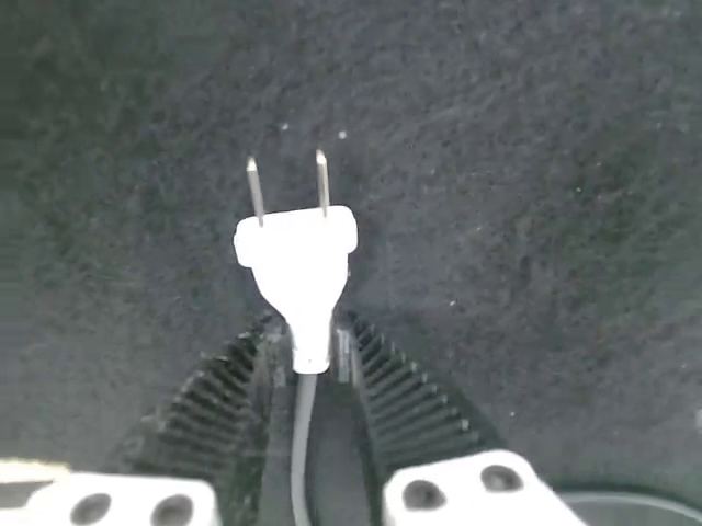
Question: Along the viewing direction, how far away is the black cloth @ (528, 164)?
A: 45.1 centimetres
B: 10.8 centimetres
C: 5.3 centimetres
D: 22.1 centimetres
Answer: B

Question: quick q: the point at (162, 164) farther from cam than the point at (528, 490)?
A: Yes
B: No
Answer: A

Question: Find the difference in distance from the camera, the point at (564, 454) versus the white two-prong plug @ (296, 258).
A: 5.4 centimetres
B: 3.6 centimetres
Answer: B

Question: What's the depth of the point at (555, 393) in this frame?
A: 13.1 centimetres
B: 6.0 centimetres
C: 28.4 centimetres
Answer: A

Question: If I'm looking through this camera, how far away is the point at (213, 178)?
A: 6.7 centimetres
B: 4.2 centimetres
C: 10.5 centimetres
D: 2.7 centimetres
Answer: C

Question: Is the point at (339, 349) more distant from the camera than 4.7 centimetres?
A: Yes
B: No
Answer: A

